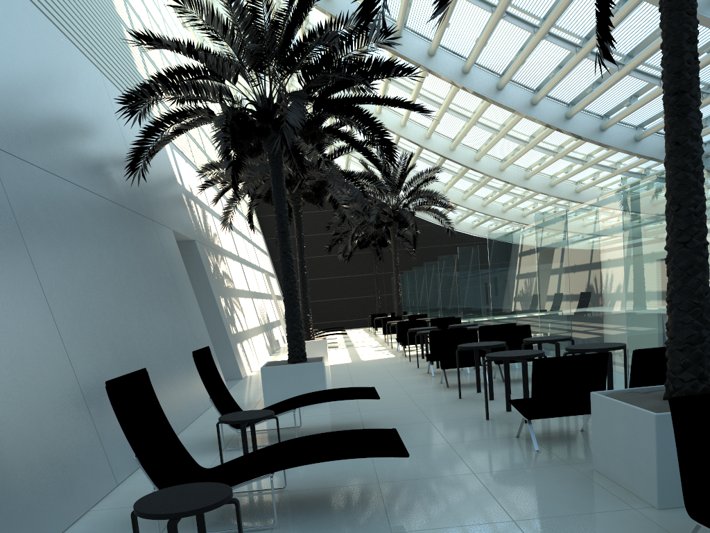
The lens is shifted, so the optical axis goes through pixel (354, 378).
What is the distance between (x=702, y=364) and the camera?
434 cm

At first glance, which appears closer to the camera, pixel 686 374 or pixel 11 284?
pixel 686 374

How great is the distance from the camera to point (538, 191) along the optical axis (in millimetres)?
21628

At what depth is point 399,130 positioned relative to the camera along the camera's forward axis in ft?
69.5

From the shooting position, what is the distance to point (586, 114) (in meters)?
15.5

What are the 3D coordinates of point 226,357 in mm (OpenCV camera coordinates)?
(-2944, -504, 13837)

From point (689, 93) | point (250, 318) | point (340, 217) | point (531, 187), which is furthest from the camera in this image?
point (531, 187)

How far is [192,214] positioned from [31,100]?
7.54 metres

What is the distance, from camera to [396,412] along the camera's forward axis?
8.22m

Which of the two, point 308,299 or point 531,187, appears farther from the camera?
point 531,187

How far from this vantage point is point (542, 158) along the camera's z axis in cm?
2006

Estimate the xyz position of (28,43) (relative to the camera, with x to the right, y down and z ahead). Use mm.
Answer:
(-3851, -3951, 7121)

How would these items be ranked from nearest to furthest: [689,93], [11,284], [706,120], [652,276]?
[689,93], [11,284], [652,276], [706,120]

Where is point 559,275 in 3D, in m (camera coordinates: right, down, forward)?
(3.20, -1.62, 9.46)

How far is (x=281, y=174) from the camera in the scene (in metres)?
9.71

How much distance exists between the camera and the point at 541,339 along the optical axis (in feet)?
28.2

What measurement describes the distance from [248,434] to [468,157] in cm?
1703

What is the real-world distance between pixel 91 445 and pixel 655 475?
15.2 feet

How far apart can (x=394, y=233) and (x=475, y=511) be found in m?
19.6

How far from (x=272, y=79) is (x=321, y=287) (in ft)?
83.3

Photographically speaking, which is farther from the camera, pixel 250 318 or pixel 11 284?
pixel 250 318

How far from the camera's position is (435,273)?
20649mm

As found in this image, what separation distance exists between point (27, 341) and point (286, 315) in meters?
5.30
